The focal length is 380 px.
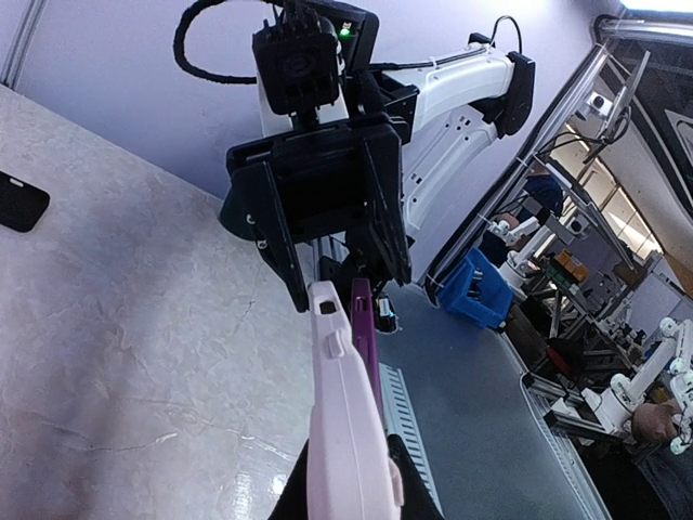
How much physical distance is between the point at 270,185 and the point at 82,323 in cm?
22.7

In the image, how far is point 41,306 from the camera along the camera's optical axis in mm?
255

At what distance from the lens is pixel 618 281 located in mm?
3098

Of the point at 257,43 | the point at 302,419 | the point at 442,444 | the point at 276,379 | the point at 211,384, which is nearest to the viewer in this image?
the point at 257,43

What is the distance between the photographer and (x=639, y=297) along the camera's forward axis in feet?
9.50

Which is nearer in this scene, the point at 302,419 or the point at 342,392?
the point at 342,392

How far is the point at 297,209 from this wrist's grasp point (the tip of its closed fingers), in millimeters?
156

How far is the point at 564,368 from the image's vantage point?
8.426 ft

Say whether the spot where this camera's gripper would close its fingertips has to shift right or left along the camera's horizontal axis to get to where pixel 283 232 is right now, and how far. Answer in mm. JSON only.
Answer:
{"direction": "left", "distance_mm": 33}

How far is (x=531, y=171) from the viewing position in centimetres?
72.5

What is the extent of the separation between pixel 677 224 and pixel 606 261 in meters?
2.10

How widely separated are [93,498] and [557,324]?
4.12 metres

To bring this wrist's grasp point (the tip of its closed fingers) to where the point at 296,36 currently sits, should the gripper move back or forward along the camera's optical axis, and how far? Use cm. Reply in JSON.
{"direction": "forward", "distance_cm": 4.2}

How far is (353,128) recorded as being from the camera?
8.45 inches

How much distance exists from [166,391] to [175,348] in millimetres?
52

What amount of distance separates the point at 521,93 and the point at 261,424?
19.61 inches

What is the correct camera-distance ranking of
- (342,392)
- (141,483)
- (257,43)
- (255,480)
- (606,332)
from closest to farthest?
(342,392) → (257,43) → (141,483) → (255,480) → (606,332)

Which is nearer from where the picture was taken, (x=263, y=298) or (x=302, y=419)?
(x=302, y=419)

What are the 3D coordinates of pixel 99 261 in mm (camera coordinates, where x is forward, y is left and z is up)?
(341, 259, -1)

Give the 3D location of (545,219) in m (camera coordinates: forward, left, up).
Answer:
(0.783, -0.445, 0.093)

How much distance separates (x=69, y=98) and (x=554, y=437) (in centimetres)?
114.9

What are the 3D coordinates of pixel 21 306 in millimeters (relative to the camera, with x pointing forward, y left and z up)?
(238, 275, -38)

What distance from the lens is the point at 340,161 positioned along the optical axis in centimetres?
20.6

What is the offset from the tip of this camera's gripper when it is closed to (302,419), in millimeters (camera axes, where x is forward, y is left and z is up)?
(253, 45, -103)

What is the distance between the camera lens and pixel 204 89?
600mm

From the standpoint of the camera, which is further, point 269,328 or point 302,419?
point 269,328

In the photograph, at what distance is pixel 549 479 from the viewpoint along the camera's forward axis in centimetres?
48.0
